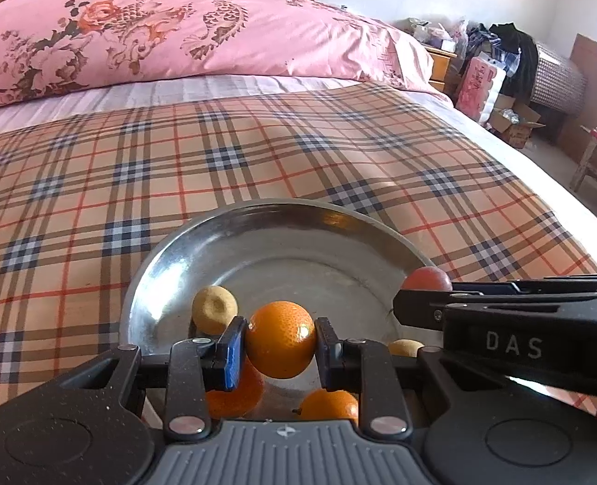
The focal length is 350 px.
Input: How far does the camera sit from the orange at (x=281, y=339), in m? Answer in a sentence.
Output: The camera is separated from the orange at (x=281, y=339) by 0.128 meters.
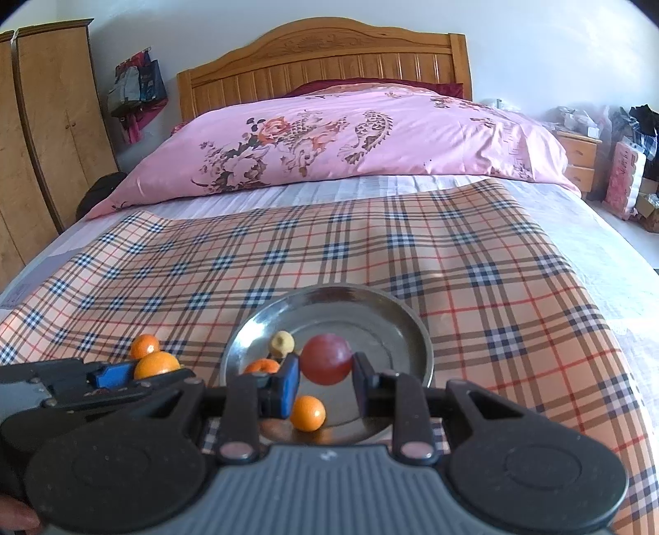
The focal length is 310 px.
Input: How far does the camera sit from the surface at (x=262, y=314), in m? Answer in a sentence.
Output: The camera is separated from the surface at (x=262, y=314) by 0.354 meters.
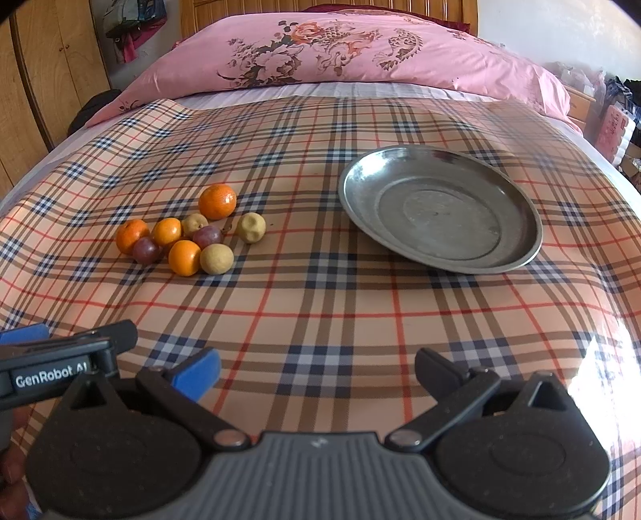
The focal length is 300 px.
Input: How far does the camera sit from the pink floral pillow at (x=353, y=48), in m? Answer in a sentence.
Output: The camera is separated from the pink floral pillow at (x=353, y=48) by 0.641 meters.
